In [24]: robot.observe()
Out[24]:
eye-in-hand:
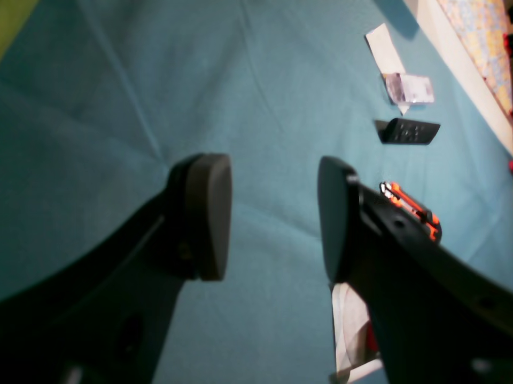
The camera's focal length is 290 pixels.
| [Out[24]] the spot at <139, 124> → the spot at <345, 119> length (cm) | 25 |
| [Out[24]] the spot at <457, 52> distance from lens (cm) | 65 |
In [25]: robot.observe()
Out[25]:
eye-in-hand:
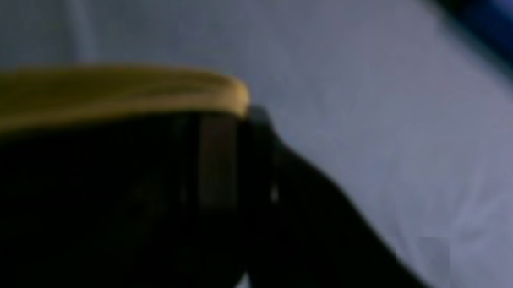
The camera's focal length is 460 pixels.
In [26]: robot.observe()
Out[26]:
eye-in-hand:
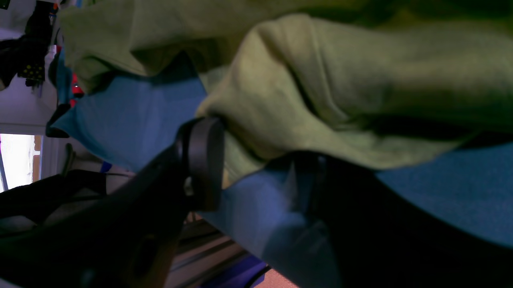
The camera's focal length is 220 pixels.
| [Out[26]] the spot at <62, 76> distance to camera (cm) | 45 |
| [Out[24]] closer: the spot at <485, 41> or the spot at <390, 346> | spot at <390, 346> |
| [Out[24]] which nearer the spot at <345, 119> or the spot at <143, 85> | spot at <143, 85> |
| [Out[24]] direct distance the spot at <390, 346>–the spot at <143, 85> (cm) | 23 |
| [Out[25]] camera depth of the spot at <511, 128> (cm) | 36 |
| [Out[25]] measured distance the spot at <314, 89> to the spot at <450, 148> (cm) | 11 |
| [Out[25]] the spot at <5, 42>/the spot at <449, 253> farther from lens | spot at <449, 253> |
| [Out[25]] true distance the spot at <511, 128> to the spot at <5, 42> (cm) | 35 |
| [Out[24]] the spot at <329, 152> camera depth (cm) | 34 |
